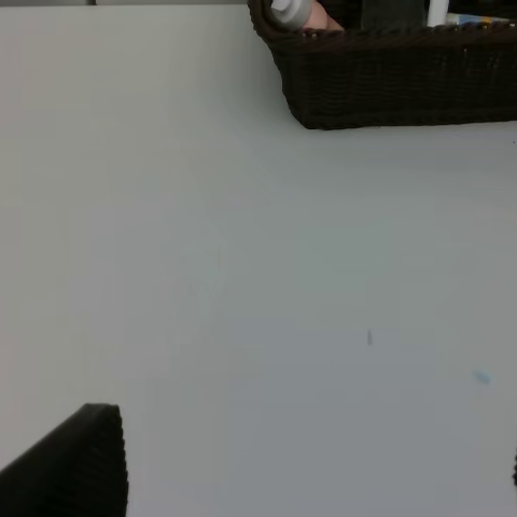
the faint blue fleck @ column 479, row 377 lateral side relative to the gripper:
Right
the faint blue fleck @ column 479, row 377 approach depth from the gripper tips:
24.5 cm
